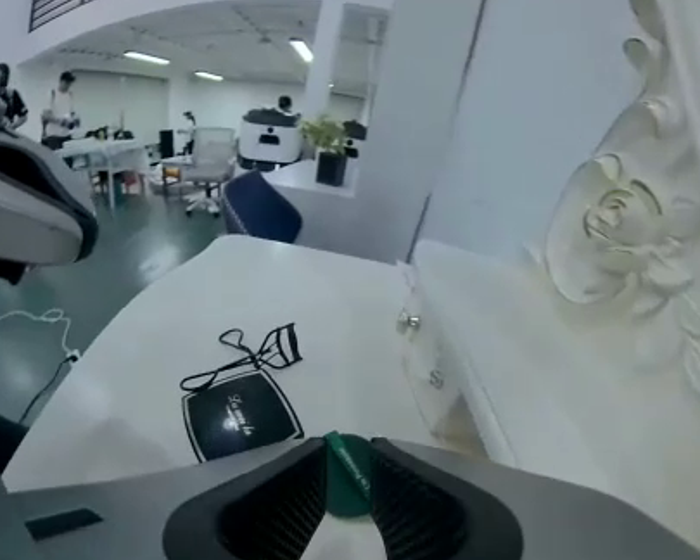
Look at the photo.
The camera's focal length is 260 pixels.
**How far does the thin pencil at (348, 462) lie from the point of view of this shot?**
I'd say 5.5 in.

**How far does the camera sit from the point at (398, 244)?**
I'd estimate 37.7 in.

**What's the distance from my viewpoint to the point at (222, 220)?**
102.7 in from the camera.

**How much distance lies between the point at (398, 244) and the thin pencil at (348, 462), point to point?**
Around 34.4 in.

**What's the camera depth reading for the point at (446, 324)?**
The depth is 6.4 in.

